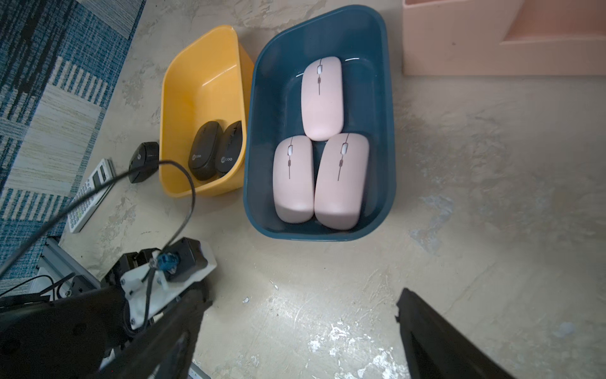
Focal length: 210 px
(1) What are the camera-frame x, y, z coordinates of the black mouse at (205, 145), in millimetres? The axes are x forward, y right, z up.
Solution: (355, -156, 66)
